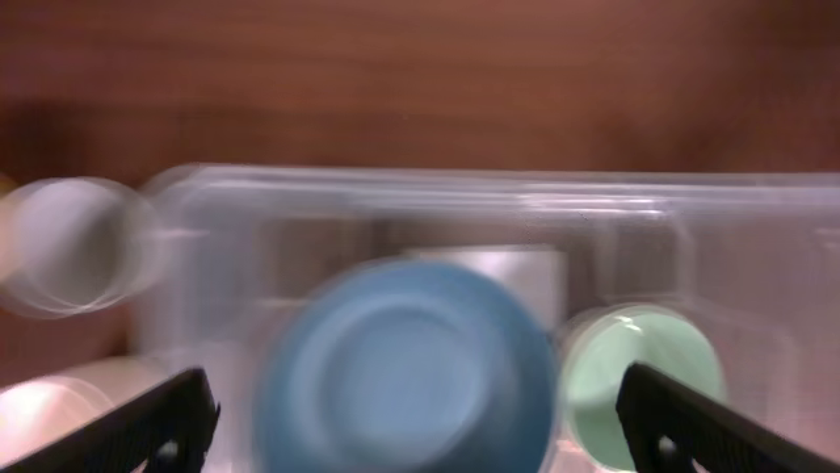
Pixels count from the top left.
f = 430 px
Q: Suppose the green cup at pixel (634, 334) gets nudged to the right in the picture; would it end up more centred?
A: no
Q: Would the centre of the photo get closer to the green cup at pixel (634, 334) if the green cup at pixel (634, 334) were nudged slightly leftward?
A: yes
